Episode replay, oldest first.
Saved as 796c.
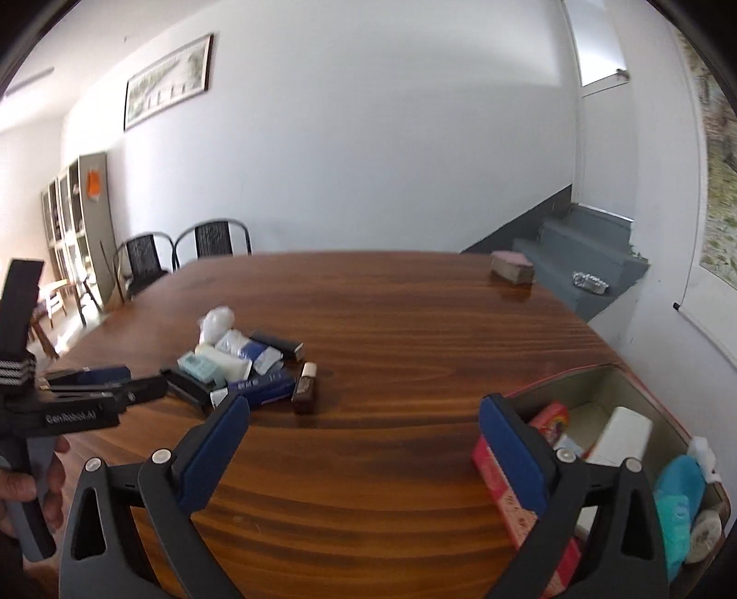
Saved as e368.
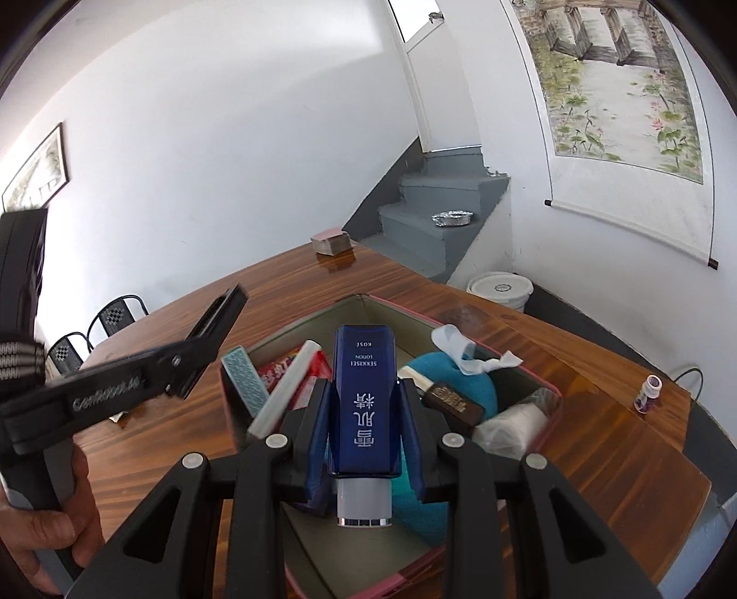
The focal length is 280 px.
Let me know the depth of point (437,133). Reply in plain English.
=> I'd say 165.1 cm.
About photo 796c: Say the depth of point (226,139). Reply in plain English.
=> I'd estimate 166.6 cm.
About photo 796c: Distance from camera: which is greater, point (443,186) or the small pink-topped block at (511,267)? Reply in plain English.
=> Point (443,186) is more distant.
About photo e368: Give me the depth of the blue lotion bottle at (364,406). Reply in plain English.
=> 10.4 cm, roughly.
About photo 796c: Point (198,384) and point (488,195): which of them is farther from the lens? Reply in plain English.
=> Point (488,195) is the more distant one.
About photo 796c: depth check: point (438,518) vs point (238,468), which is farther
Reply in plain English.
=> The farther one is point (238,468).
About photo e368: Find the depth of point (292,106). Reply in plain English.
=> Around 150.2 cm.
